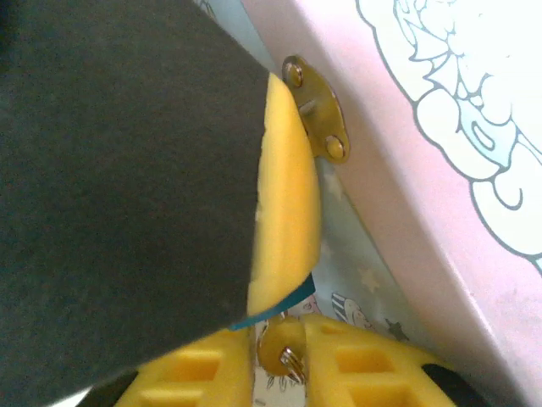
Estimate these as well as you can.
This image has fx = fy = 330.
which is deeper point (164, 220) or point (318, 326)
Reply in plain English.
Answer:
I think point (318, 326).
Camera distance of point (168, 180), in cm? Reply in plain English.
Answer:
Maybe 3.7 centimetres.
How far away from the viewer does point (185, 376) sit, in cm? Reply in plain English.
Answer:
I'd say 6.8 centimetres.
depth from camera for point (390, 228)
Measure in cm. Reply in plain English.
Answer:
6.2 centimetres from the camera.
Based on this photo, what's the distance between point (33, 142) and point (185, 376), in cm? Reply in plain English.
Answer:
About 5.7 centimetres.
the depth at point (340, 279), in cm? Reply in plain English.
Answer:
Depth: 8.5 centimetres.
